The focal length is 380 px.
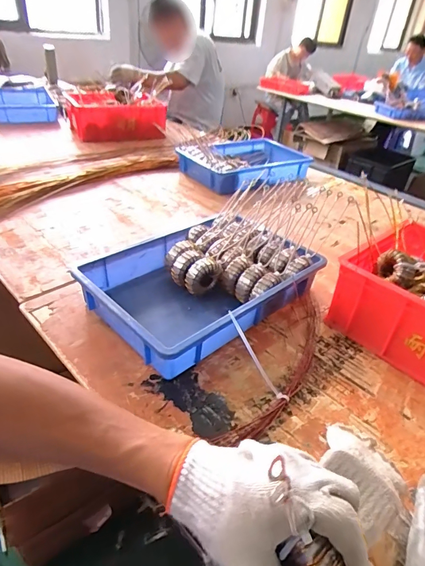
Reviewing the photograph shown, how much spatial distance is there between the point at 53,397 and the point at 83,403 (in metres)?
0.025

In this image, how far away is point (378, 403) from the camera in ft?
1.968

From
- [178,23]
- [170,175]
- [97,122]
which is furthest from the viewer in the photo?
[178,23]

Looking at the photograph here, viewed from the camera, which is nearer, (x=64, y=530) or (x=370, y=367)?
(x=370, y=367)

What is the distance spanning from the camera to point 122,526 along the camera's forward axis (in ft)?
3.638

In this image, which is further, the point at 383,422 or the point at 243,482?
the point at 383,422

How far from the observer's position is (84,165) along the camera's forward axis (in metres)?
1.383

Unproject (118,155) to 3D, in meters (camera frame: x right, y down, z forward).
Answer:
(-0.378, -0.509, 1.510)

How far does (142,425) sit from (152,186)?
3.461 feet

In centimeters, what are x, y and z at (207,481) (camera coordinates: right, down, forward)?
(-0.4, 15.5, 29.4)

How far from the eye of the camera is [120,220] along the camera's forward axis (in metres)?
1.045

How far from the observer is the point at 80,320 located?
701mm

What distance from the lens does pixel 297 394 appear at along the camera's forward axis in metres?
0.597

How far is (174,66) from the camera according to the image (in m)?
2.060

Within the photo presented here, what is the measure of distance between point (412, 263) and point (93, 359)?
0.573 meters

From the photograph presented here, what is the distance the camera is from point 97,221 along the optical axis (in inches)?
40.65

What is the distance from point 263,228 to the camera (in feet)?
2.750

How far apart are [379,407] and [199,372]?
0.290 metres

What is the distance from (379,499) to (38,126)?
1.926 metres

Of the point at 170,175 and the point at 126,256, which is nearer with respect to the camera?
the point at 126,256

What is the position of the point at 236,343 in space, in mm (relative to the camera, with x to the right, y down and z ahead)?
(43, 109, 678)

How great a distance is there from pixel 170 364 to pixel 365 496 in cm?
32.6

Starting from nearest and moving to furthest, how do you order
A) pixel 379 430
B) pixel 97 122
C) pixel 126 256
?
pixel 379 430, pixel 126 256, pixel 97 122
